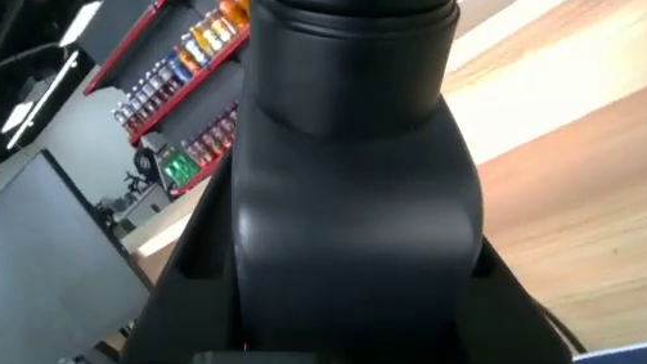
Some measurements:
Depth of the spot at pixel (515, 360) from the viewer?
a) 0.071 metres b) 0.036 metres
a
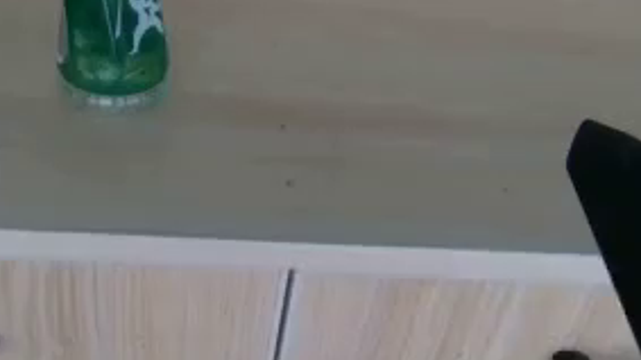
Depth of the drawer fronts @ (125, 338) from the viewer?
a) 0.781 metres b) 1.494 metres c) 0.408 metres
c
